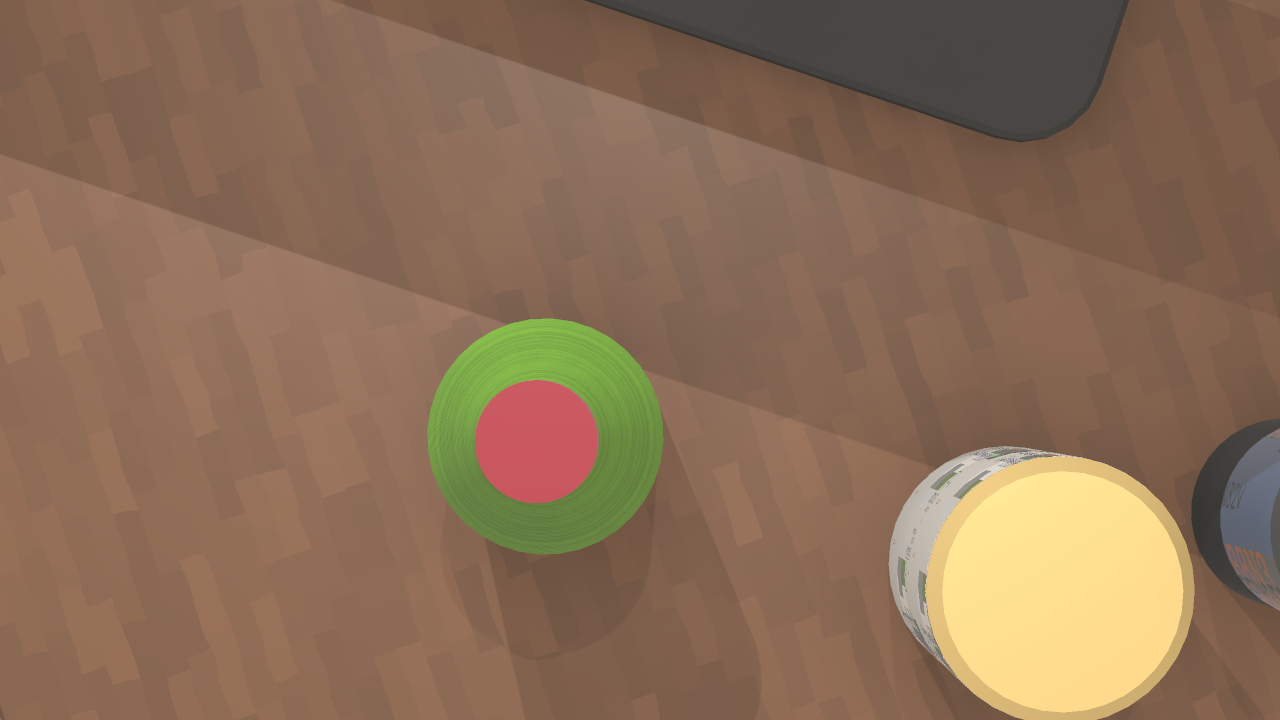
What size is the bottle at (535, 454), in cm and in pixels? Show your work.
Real size ≈ 6.2 cm
Endpoints: (492, 541), (597, 331)
Size in the image = sqrt((597 - 492)^2 + (541 - 331)^2) = 235 px
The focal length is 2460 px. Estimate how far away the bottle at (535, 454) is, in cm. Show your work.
Distance = focal length * real size / size in the image = 2460 * 6.2 / 235 = 64.9 cm
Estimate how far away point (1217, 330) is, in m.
0.783
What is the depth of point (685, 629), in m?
0.782
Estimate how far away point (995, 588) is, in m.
0.672
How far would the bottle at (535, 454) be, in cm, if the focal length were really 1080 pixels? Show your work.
Distance = focal length * real size / size in the image = 1080 * 6.2 / 235 = 28.5 cm
